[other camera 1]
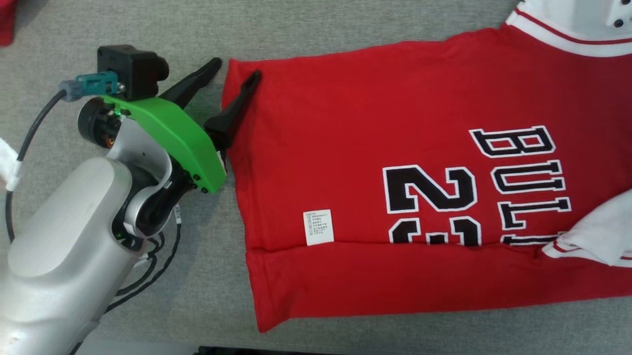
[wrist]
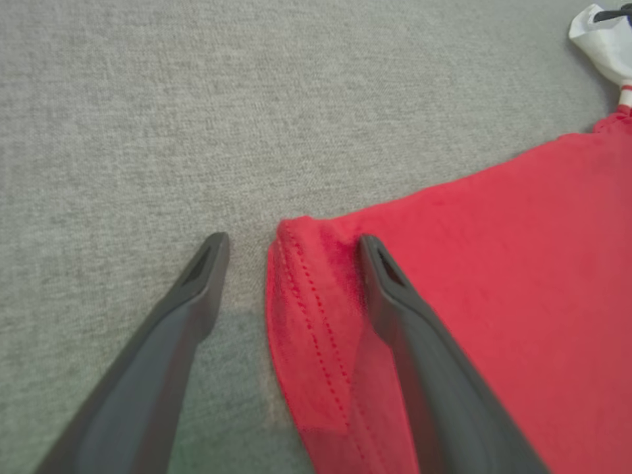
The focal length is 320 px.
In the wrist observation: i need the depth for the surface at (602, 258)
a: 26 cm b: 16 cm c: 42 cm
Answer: b
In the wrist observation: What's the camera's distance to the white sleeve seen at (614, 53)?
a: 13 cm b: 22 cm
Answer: b
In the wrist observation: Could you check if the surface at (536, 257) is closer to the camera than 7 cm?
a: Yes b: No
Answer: b
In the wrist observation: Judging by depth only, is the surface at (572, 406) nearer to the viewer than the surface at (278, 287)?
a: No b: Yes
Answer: a
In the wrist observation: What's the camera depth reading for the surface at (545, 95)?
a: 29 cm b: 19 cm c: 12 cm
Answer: b
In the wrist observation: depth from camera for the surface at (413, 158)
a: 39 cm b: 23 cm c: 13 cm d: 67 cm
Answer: c
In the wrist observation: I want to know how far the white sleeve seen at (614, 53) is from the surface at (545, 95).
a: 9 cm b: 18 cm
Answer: a
